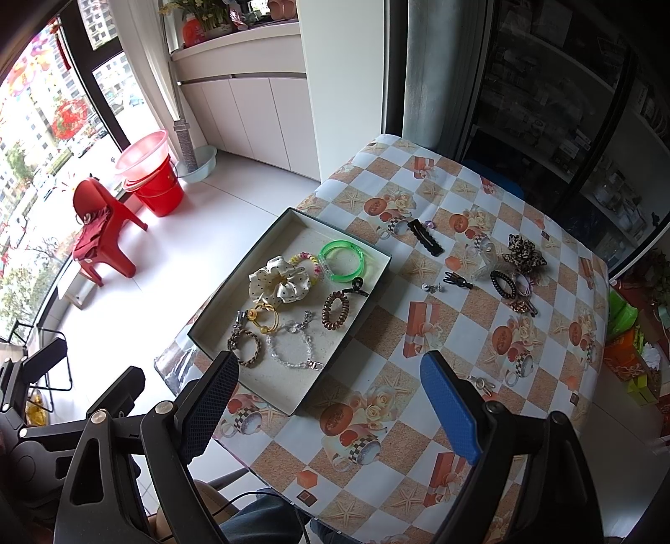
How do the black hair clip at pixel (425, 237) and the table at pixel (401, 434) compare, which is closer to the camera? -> table
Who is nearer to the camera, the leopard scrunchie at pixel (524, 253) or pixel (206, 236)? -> leopard scrunchie at pixel (524, 253)
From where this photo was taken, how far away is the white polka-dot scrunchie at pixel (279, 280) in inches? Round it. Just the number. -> 16
